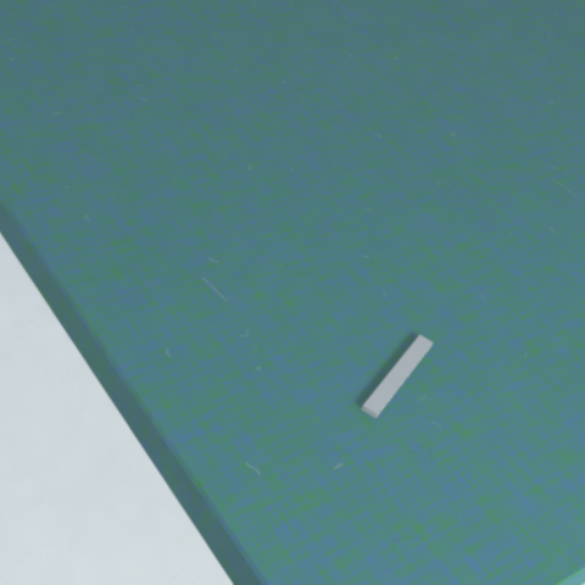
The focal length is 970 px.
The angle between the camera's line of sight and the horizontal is 40°.
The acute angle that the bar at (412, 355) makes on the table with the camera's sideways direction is 59°.
